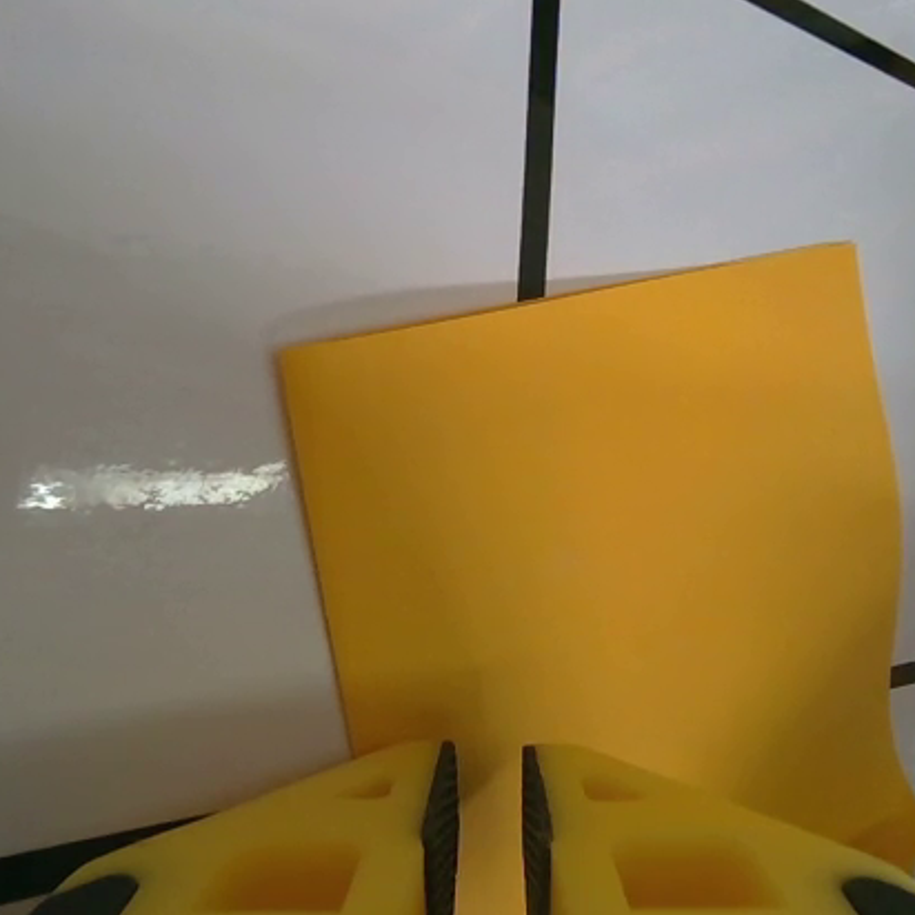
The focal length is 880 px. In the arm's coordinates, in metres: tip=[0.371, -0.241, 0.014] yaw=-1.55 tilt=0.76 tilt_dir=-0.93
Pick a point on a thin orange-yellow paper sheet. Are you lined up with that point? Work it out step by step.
Thin orange-yellow paper sheet: pixel (602, 511)
Spot straight below the gripper: (465, 768)
Error right in the picture ≈ 0.021 m
Error up in the picture ≈ 0.028 m
Picture right, in the arm's axes = (cos(yaw), sin(yaw)) = (cos(-1.55), sin(-1.55)) = (0.021, -1.000)
Picture up, in the arm's axes = (-sin(yaw), cos(yaw)) = (1.000, 0.021)
Move = error right · picture right + error up · picture up = 0.021 · (0.021, -1.000) + 0.028 · (1.000, 0.021) = (0.028, -0.020) m
New position = tip + move = (0.371, -0.241) + (0.028, -0.020) = (0.399, -0.261) m
Distance to move = √(0.028² + (-0.020)²) = 0.034 m
Lined up (within 0.02 m)? 0.034 ≥ 0.02, so no
